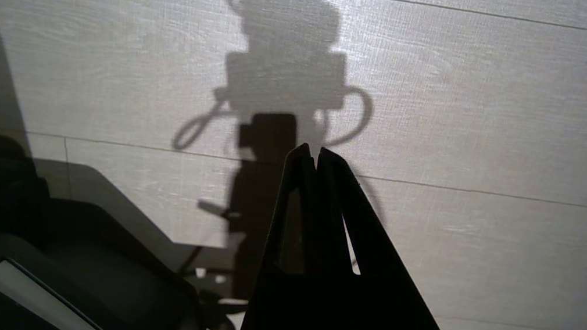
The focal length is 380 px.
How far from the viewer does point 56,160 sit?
44.4cm

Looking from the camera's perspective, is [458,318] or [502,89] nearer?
[502,89]

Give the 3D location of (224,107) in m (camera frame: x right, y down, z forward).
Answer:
(-0.079, -0.065, 0.422)

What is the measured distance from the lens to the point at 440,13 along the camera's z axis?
388mm

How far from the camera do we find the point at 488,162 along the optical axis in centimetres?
44.8

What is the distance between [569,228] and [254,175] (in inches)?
16.11

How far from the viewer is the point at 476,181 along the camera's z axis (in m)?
0.457

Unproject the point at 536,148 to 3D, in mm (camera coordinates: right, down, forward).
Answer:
(285, -19, 442)

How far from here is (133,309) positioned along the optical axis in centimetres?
37.1

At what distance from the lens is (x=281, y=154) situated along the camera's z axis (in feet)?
1.456

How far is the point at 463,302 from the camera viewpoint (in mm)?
524

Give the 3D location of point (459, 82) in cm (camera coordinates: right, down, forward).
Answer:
(18.1, -9.0, 41.3)

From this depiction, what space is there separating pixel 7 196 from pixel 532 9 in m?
0.580

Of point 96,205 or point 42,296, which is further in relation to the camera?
point 96,205

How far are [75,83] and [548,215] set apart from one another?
23.22 inches

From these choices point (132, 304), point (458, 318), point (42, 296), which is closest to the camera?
point (42, 296)

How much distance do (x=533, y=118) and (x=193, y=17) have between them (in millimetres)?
392

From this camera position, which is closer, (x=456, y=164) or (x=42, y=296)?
(x=42, y=296)

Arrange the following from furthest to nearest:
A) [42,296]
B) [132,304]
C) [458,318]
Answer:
1. [458,318]
2. [132,304]
3. [42,296]

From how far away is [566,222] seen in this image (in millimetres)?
478

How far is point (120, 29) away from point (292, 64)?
185mm

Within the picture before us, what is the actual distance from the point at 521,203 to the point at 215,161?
0.382 metres

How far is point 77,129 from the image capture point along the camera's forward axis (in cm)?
43.0
